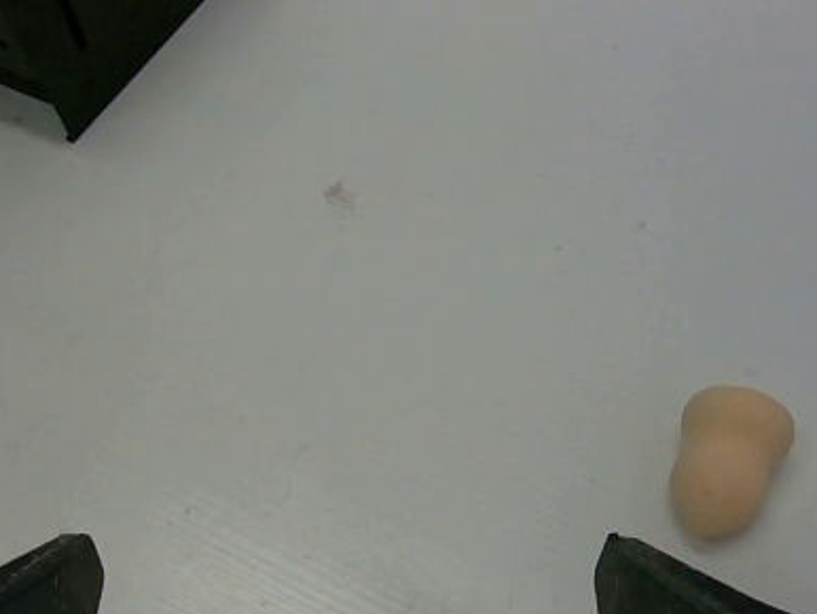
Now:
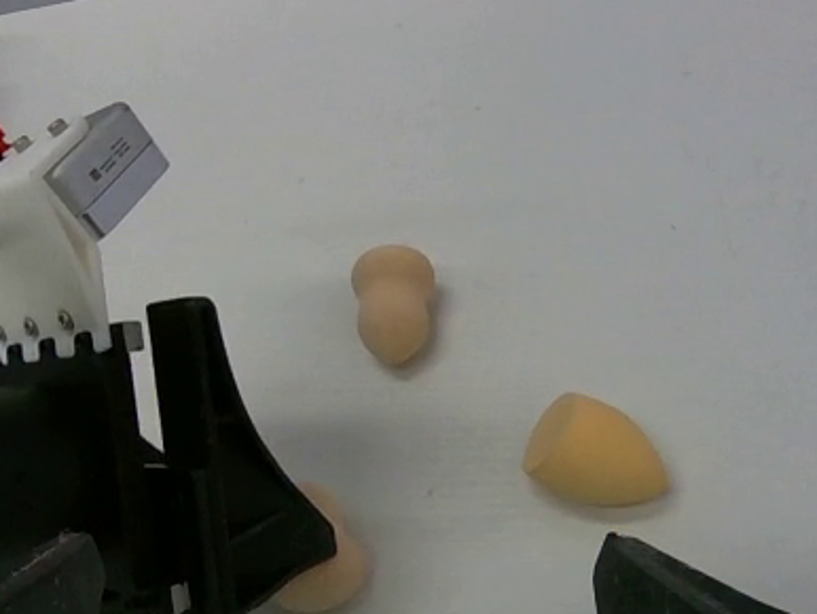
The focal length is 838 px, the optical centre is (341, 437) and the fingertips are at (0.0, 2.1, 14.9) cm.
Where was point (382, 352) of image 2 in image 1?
[691, 515]
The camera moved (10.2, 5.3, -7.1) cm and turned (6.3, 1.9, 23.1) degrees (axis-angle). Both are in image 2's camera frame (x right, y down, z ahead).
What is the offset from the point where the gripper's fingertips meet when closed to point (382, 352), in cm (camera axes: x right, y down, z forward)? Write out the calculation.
Match in image 1: (691, 515)
Lens distortion: small
With the camera's turn undone = (691, 515) rotated by (-6.3, -1.9, -23.1) degrees = (682, 467)
Disparity in x = 682 − 382 = 300 px
Pixels from centre = 682 − 341 = 341 px
Depth = (focal length × move right − pixels from centre × move ahead) ÷ disparity = (838 × 10.2 − 341 × (-7.1)) ÷ 300 = (8547.6 − (-2421.1)) ÷ 300 = 10968.7 ÷ 300 = 36.6 cm
Right of the camera = (x − centre x) × depth ÷ focal length = (382 − 341) × 36.6 ÷ 838 = 1.8 cm
Down from the camera = (y − centre y) × depth ÷ focal length = (352 − 437) × 36.6 ÷ 838 = -3.7 cm
Offset = (right, down, depth) − fingertips = (1.8, -3.7, 36.6) − (0.0, 2.1, 14.9) = (1.8, -5.8, 21.7) cm
Between the fingers? no
